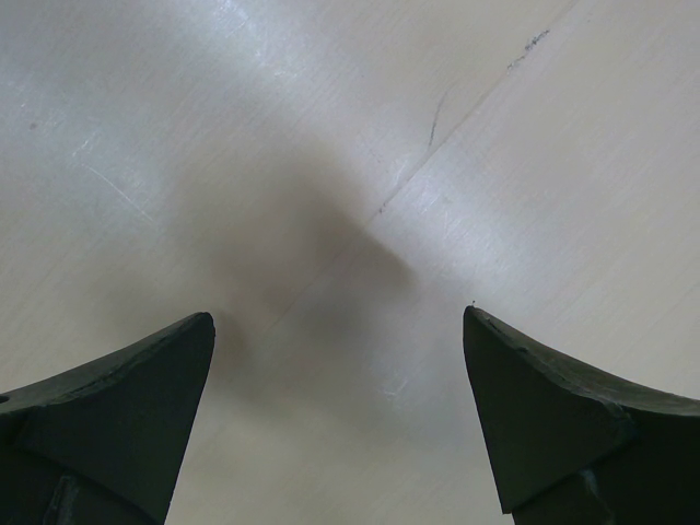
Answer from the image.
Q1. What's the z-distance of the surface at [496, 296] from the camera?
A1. 186 mm from the camera.

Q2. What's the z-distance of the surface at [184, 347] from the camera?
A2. 124 mm from the camera.

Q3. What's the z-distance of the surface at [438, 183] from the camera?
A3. 168 mm from the camera.

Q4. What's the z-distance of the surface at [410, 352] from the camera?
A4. 187 mm from the camera.

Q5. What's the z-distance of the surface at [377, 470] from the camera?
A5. 202 mm from the camera.

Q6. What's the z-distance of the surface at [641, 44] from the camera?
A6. 166 mm from the camera.

